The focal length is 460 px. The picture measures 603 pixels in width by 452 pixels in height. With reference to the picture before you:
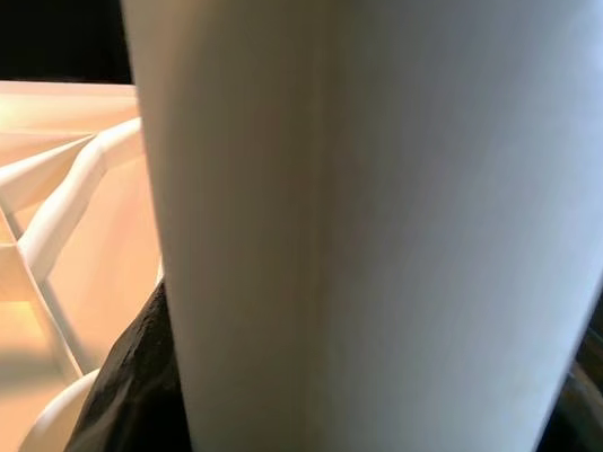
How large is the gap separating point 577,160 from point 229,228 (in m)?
0.039

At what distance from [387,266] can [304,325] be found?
0.50 inches

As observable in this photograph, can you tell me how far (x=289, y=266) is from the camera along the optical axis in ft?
0.175

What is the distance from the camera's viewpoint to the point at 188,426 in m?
0.064

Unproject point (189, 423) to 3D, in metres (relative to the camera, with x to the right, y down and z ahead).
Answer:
(-0.016, 0.027, 0.064)

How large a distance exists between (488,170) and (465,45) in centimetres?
1.3

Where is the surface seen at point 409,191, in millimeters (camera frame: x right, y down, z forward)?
(11, -4, 49)

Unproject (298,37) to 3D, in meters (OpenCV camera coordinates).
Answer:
(0.000, -0.019, 0.044)

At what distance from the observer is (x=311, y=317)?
55mm

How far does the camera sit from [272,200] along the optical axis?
51 millimetres

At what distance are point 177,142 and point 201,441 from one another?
41 millimetres

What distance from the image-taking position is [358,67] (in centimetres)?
4.4

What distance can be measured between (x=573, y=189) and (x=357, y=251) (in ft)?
0.080

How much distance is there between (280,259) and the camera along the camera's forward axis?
5.3 cm

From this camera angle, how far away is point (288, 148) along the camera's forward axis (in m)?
0.049

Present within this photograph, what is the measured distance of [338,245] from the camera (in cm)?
5.1

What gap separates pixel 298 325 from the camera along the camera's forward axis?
0.183ft

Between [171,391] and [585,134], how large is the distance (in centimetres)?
5.8
